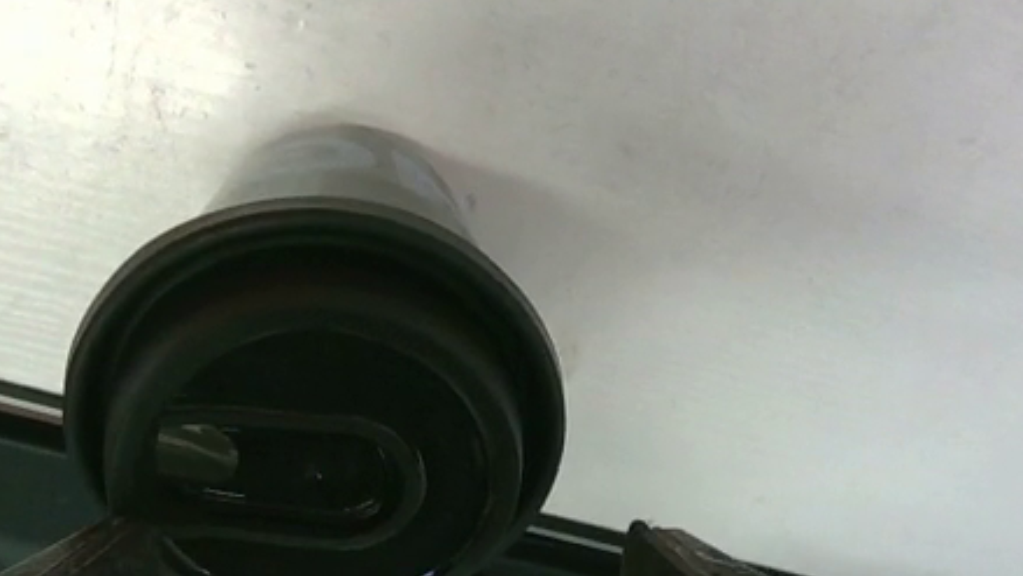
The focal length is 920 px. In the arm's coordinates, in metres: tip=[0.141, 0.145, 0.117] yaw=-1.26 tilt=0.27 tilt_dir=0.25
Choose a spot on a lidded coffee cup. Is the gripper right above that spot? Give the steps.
Lidded coffee cup: pixel (315, 381)
Where the gripper would land: (373, 469)
Offset right in the picture ~ -0.008 m
Offset up in the picture ~ 0.023 m
Picture right, in the arm's axes = (cos(yaw), sin(yaw)) = (cos(-1.26), sin(-1.26)) = (0.306, -0.952)
Picture up, in the arm's axes = (-sin(yaw), cos(yaw)) = (0.952, 0.306)
Move = offset right * picture right + offset up * picture up = -0.008 * (0.306, -0.952) + 0.023 * (0.952, 0.306) = (0.019, 0.015) m
Target = tip + move = (0.141, 0.145) + (0.019, 0.015) = (0.160, 0.160) m
Distance to move = sqrt(0.019**2 + 0.015**2) = 0.024 m
Lined up (within 0.02 m)? 0.024 >= 0.02, so no
